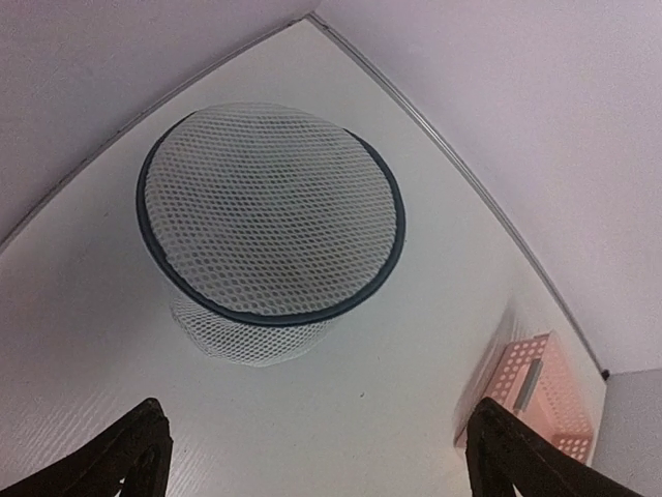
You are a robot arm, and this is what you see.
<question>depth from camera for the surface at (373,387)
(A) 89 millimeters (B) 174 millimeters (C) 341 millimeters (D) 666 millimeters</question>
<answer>C</answer>
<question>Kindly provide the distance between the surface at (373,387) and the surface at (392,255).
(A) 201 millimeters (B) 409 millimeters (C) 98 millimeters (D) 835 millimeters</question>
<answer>A</answer>
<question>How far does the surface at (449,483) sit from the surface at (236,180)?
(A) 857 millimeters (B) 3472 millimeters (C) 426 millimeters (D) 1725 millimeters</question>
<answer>C</answer>
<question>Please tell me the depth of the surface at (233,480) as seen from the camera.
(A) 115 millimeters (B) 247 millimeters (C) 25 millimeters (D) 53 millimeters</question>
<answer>B</answer>
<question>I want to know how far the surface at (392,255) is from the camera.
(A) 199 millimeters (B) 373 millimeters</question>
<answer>A</answer>
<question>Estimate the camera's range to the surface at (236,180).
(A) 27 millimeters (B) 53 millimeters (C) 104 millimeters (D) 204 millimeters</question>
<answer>D</answer>
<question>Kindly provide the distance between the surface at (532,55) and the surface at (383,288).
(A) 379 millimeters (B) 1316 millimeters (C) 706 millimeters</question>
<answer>A</answer>
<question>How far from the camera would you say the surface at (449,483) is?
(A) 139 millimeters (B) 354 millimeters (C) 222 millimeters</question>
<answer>B</answer>
